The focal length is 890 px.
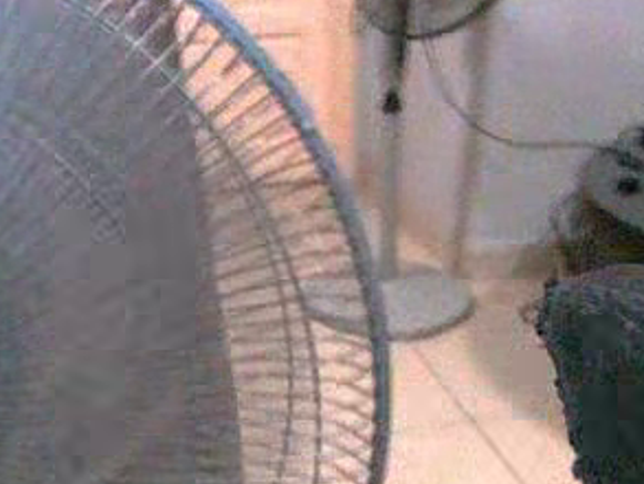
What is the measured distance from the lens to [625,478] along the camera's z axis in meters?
0.088

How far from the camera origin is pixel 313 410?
1.066 ft

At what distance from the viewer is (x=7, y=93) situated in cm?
26.4

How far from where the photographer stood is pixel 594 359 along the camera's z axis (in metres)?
0.093

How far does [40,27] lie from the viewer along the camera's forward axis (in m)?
0.265
